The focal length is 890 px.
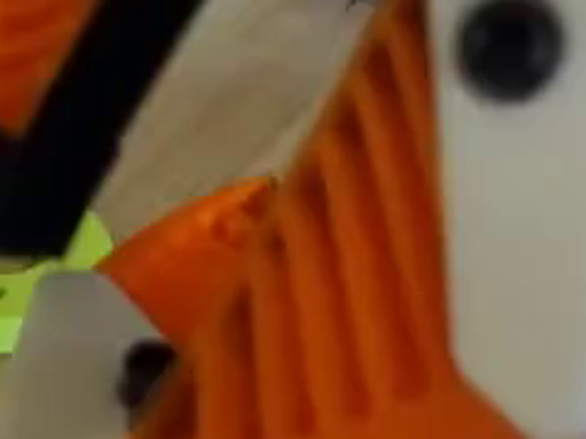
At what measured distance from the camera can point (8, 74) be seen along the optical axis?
149mm

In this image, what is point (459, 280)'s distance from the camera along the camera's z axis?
0.312 ft

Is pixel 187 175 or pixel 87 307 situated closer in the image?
pixel 87 307

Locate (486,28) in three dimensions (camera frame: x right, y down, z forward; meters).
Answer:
(0.020, -0.019, 0.091)

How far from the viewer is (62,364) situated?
13.3 centimetres

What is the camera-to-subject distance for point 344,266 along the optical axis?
111 mm

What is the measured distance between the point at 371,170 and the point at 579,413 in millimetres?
36

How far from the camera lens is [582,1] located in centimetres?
8.5

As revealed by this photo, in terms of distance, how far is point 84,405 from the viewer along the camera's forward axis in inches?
4.94

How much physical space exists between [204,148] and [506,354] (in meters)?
0.394

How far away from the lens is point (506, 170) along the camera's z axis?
0.296 feet

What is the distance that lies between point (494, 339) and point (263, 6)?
21.89 inches

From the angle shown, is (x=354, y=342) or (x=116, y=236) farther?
(x=116, y=236)

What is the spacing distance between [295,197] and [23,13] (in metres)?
0.065

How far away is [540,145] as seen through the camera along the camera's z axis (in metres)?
0.088

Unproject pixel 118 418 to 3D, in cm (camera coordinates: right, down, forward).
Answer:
(-2.4, 2.7, 12.3)

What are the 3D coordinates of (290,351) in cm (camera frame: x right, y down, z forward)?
(0.0, 1.7, 11.9)

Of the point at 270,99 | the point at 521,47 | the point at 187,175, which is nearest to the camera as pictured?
the point at 521,47

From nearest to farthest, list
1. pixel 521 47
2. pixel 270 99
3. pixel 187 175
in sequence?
1. pixel 521 47
2. pixel 187 175
3. pixel 270 99

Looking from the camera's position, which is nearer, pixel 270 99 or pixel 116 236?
pixel 116 236

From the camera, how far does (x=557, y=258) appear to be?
0.088 metres

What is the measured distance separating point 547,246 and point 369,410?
0.034m

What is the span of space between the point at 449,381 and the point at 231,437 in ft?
0.128
